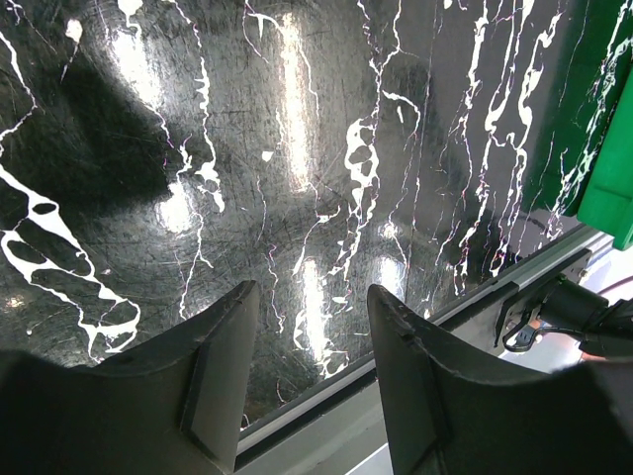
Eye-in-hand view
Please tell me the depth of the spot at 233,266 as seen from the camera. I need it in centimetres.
21.2 cm

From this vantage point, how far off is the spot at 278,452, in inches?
12.5 in

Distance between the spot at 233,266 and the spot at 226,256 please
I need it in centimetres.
0.9 cm

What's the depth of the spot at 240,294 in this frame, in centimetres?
12.7 cm

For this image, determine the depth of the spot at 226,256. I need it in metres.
0.206 m

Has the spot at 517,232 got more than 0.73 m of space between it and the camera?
no

